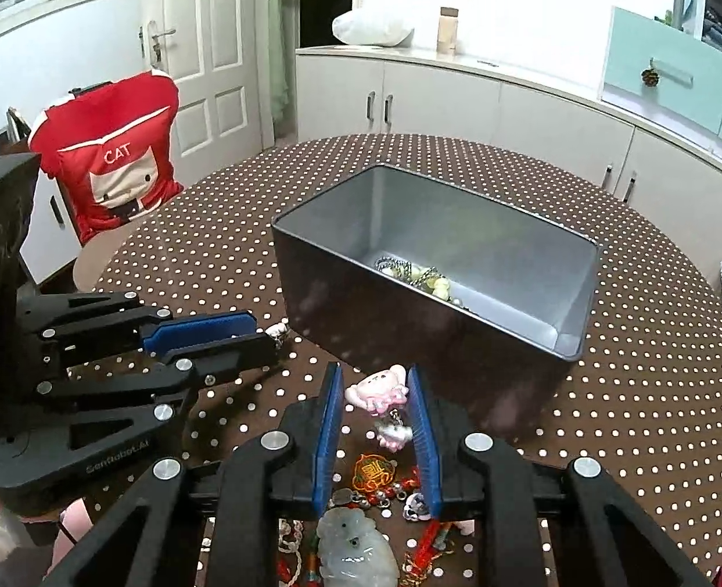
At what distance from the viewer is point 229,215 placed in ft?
0.958

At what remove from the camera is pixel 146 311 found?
15.4 centimetres

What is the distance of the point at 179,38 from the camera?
1295 mm

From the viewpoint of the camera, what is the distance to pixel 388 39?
1175 millimetres

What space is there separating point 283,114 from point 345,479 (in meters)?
2.548

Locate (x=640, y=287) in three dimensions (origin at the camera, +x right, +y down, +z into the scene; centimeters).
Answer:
(23.0, -0.4, 23.1)

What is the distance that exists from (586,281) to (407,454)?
12.1cm

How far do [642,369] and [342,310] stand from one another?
190 millimetres

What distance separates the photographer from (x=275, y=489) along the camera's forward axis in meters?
0.067

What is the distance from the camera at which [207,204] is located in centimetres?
31.0

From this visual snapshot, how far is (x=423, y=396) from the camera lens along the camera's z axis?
9.9 centimetres

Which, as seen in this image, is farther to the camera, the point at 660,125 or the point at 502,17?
the point at 502,17

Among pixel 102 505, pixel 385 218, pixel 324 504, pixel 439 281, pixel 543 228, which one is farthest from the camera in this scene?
pixel 385 218

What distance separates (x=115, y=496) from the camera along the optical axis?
11.8 centimetres

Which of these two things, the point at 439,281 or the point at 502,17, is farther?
the point at 502,17

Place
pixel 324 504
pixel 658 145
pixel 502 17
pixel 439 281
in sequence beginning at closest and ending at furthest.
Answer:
pixel 324 504, pixel 439 281, pixel 658 145, pixel 502 17

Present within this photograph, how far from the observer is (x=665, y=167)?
1.986ft

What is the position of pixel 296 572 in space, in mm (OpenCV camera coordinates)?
(-25, 105, 103)

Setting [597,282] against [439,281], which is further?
[597,282]

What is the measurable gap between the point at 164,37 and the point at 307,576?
197.5 cm

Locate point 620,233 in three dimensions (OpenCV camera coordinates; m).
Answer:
(0.263, -0.060, 0.292)

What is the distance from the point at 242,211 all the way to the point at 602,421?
308mm

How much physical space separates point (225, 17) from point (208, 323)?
216.0 cm
